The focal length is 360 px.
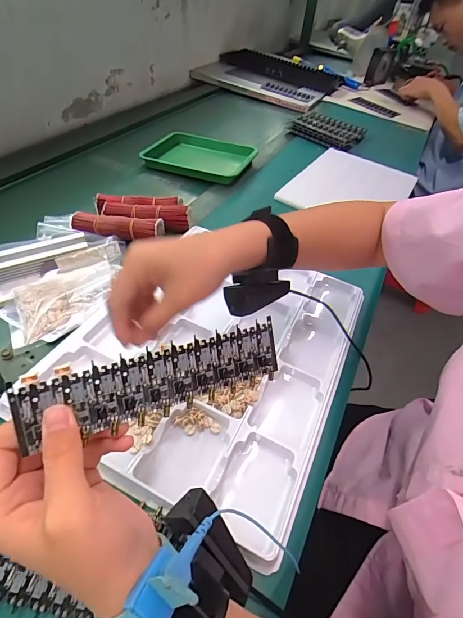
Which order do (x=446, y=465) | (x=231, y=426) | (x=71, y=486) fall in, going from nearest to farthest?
(x=71, y=486), (x=446, y=465), (x=231, y=426)

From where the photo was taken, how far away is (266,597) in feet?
0.88

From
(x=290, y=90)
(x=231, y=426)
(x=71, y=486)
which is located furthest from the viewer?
(x=290, y=90)

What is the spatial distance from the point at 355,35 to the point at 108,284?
57.44 inches

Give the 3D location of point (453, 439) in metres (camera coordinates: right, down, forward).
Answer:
(0.148, 0.087, 0.239)

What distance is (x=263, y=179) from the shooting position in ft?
2.35

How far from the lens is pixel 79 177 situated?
706mm

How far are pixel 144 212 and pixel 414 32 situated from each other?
216.2 cm

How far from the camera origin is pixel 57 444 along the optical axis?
188 millimetres

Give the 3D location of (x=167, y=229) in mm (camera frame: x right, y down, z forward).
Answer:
(-101, -127, 573)

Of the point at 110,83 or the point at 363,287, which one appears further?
the point at 110,83

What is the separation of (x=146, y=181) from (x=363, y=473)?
0.63 meters

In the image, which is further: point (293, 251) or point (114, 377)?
point (293, 251)

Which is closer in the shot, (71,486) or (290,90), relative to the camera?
(71,486)

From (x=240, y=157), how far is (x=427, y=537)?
2.445 feet

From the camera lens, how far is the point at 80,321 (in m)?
0.42

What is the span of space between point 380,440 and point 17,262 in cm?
53.5

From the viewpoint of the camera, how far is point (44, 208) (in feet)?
2.26

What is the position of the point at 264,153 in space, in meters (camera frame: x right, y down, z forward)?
(0.080, -0.379, 0.862)

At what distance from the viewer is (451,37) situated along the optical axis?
1.05 m

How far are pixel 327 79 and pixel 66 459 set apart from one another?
1.37 m

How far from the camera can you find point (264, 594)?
0.886 ft

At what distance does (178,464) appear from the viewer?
1.076ft
